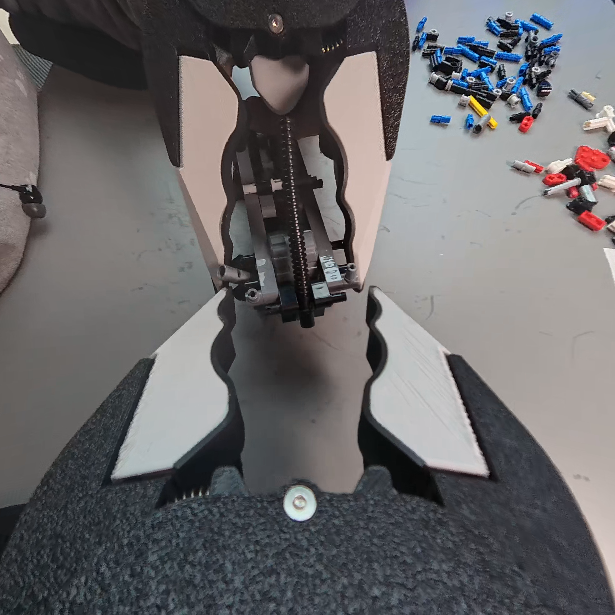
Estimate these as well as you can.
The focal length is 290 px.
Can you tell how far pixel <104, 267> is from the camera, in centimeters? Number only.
20.0

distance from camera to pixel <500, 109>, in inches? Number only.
10.6

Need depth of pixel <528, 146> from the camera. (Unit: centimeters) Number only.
25.2

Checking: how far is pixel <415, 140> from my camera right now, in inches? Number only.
9.9

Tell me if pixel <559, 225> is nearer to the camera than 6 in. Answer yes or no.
No

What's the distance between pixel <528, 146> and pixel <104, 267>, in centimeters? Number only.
35.0

